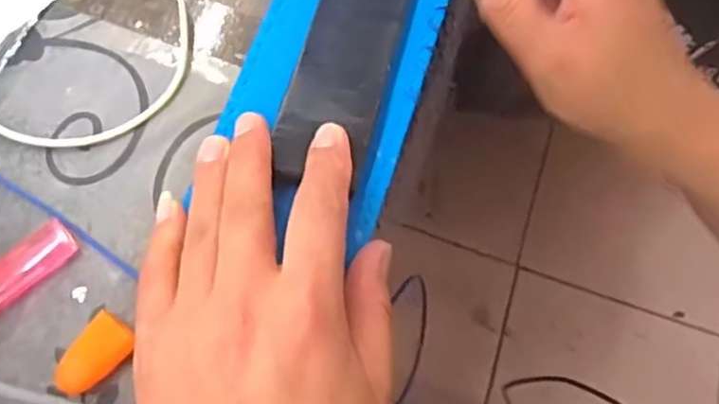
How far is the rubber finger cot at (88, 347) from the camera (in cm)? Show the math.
Opposite edges: (122, 320), (63, 394)
Real size ≈ 4.3 cm
Size in pixels = √((122 − 63)² + (394 − 320)²) = 95 px
Focal length ≈ 690 px
Distance = focal length × real size / size in pixels = 690 × 4.3 / 95 = 31.2 cm
